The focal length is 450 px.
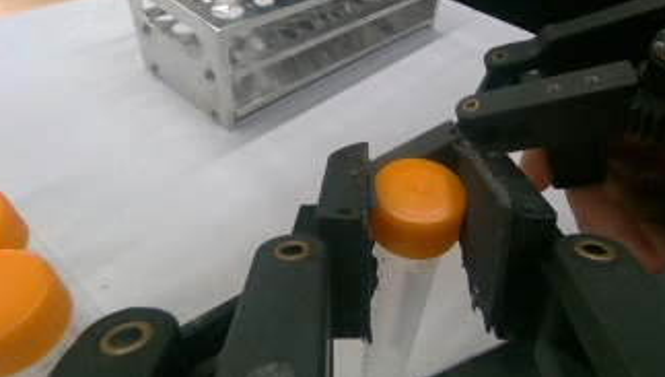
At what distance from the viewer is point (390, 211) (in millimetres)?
96

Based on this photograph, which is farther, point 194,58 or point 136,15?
point 136,15

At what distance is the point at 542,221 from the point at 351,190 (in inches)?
1.40

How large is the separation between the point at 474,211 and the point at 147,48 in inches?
11.91

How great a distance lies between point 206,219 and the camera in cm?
25.2

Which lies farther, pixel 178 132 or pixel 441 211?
pixel 178 132

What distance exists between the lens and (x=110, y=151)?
0.284 metres

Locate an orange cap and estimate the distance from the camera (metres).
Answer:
(421, 207), 0.097 metres

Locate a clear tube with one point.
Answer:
(400, 307)

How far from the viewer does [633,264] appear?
0.065m

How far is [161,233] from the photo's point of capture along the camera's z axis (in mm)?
244

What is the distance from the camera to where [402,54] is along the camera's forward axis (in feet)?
1.275

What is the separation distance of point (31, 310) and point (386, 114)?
272mm

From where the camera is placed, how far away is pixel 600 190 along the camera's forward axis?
0.493 ft

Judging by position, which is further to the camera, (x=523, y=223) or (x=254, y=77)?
(x=254, y=77)

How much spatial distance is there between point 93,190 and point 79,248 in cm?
4.0

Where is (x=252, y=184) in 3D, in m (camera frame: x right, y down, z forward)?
(-0.047, -0.003, 0.272)

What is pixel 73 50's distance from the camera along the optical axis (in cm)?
35.7

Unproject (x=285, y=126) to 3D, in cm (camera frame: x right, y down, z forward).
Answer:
(-3.2, -4.3, 31.0)
